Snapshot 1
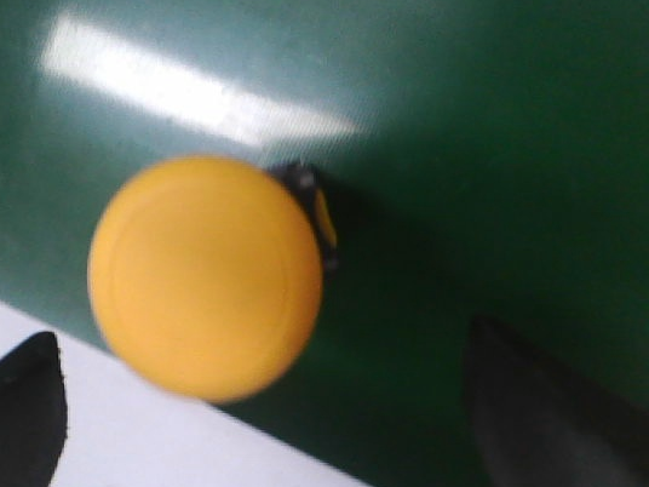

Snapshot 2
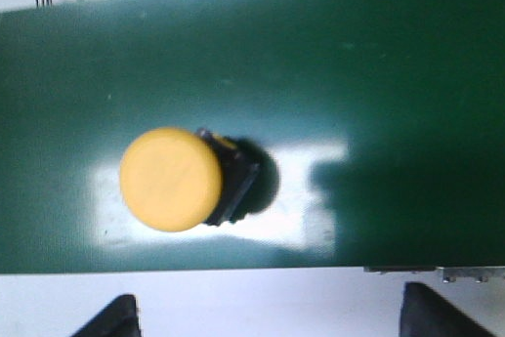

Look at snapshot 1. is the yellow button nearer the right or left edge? Left
